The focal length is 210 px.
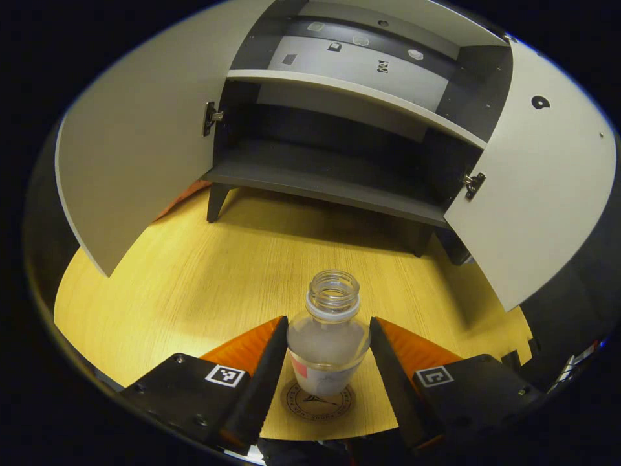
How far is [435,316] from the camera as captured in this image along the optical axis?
0.981ft

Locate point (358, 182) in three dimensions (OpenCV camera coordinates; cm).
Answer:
(9.0, -10.9, 37.6)

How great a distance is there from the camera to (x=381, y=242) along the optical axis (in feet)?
1.43

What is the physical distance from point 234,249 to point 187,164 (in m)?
0.19

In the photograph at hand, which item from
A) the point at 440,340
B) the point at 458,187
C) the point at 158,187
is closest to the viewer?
the point at 158,187

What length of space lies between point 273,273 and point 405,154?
0.52m

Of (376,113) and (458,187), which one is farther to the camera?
(376,113)

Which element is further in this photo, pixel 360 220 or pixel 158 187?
pixel 360 220

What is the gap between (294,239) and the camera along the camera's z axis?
0.40m

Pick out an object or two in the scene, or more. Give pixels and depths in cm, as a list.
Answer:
- bottle (327, 343): 11.1 cm
- grey-and-white cabinet (332, 174): 38.1 cm
- light wooden worktop (189, 285): 28.2 cm

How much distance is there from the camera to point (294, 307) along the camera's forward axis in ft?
0.95

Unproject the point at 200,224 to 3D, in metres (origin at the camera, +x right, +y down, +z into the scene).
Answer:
(-0.230, -0.021, 0.390)

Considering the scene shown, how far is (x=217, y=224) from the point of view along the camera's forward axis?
0.40 m

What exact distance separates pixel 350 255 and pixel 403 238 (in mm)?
166

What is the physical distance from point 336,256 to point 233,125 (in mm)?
369

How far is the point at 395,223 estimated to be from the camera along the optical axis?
50.2 centimetres

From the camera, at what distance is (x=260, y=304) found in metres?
0.28

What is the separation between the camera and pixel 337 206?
517 millimetres
